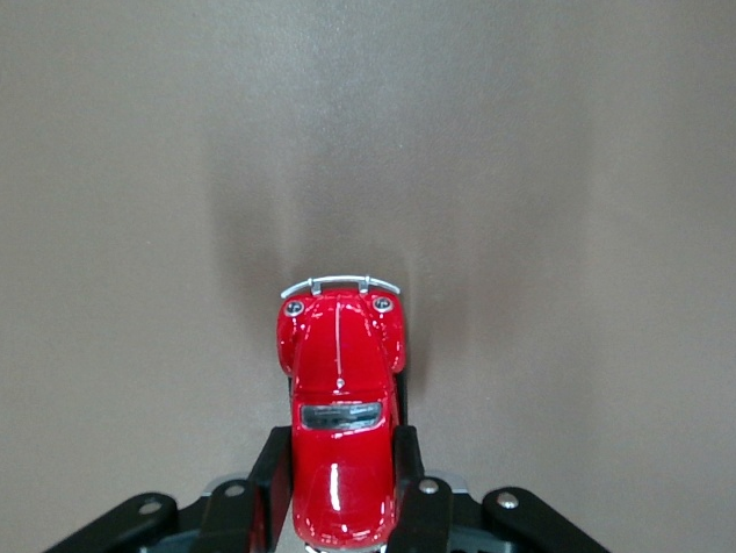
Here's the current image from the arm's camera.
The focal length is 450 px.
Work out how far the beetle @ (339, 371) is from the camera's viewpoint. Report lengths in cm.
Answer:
The beetle @ (339, 371) appears at a camera distance of 13.8 cm.
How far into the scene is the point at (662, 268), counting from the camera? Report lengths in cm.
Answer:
The depth of the point at (662, 268) is 16.3 cm.
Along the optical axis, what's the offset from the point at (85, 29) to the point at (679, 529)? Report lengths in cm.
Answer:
Along the depth axis, the point at (679, 529) lies beyond the point at (85, 29) by 2.5 cm.
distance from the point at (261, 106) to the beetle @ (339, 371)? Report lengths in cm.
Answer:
The Euclidean distance from the point at (261, 106) to the beetle @ (339, 371) measures 9.5 cm.
